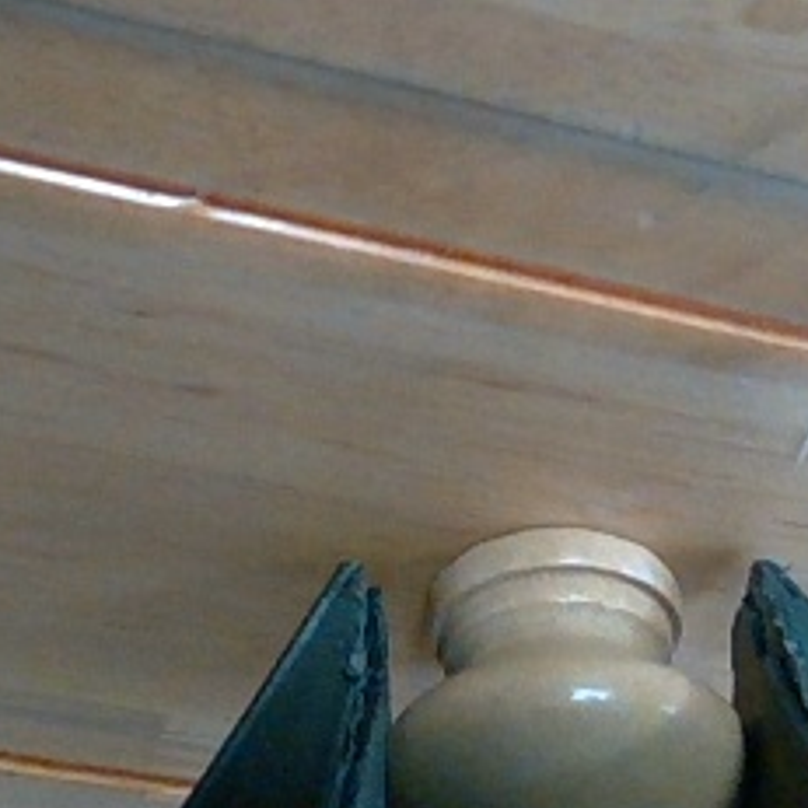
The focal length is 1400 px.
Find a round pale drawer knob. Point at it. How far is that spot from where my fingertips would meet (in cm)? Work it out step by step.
Where the fingertips would meet: pixel (517, 605), depth ≈ 10.0 cm
Round pale drawer knob: pixel (564, 767), depth ≈ 8.9 cm
Forward = object depth - fingertip depth = 8.9 - 10.0 = -1.1 cm
Right of the fingertips ≈ 0.2 cm
Down from the fingertips ≈ 0.8 cm
Total distance = √(forward² + right² + down²) = √((-1.1)² + 0.2² + 0.8²) = 1.4 cm
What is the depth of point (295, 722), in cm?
7.9
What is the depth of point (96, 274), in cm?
8.2
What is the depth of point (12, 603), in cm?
10.6
